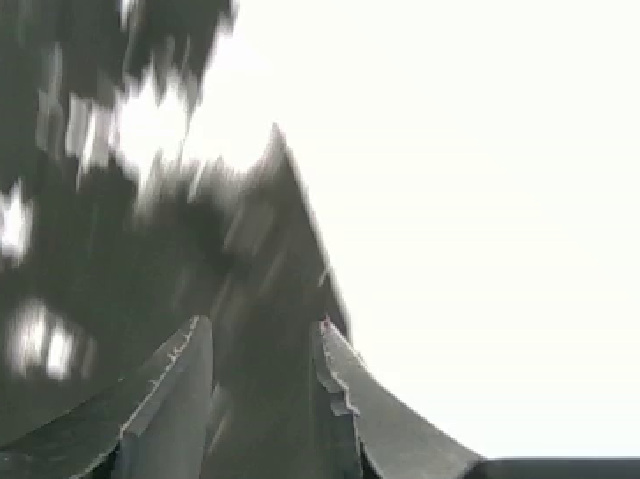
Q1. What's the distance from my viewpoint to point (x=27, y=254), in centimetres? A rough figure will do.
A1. Approximately 25 centimetres

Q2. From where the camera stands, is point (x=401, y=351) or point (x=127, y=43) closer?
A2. Point (x=127, y=43)

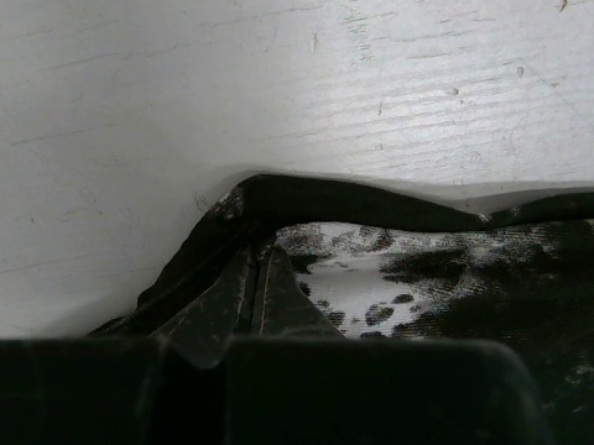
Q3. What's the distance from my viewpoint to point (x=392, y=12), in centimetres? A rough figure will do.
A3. Approximately 12 centimetres

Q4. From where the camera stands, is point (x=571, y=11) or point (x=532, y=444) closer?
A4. Point (x=532, y=444)

